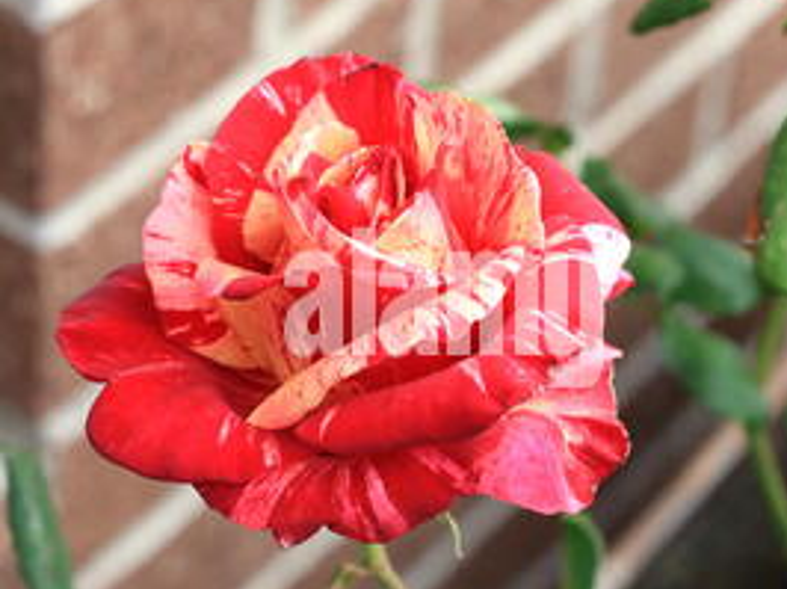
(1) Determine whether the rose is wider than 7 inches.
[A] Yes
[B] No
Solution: [B] No
